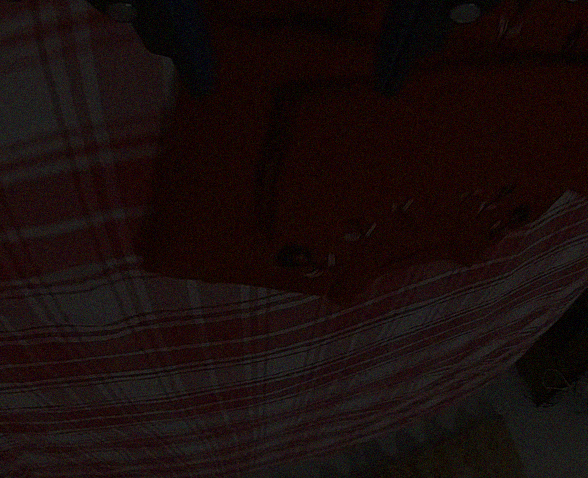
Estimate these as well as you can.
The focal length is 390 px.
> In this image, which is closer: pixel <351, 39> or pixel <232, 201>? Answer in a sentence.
Of pixel <232, 201> and pixel <351, 39>, the one nearer the lens is pixel <351, 39>.
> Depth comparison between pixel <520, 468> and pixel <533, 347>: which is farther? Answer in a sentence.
Between pixel <520, 468> and pixel <533, 347>, the one lying at greater depth is pixel <533, 347>.
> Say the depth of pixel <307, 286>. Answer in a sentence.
From where the picture was taken, pixel <307, 286> is about 0.308m away.
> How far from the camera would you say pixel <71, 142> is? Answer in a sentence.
The range from the camera to pixel <71, 142> is 0.173m.
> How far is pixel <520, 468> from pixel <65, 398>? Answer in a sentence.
The 3D distance between pixel <520, 468> and pixel <65, 398> comes to 2.495m.
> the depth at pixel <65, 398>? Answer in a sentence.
The picture puts pixel <65, 398> at a depth of 0.375m.
